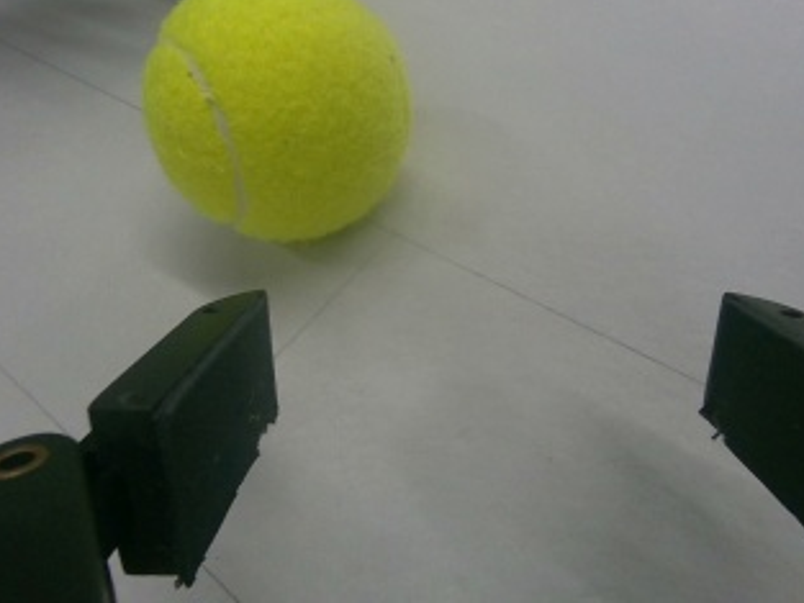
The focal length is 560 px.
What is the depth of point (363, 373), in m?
0.136
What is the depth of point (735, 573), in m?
0.104
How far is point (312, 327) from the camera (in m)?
0.146
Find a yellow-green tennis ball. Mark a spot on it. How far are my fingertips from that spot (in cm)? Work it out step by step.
Where the fingertips would meet: at (482, 327), depth ≈ 11.2 cm
Yellow-green tennis ball: at (278, 88), depth ≈ 11.7 cm
Ahead = object depth - fingertip depth = 11.7 - 11.2 = 0.5 cm
Right of the fingertips ≈ -4.2 cm
Down from the fingertips ≈ -5.0 cm
Total distance = √(ahead² + right² + down²) = √(0.5² + (-4.2)² + (-5.0)²) = 6.5 cm
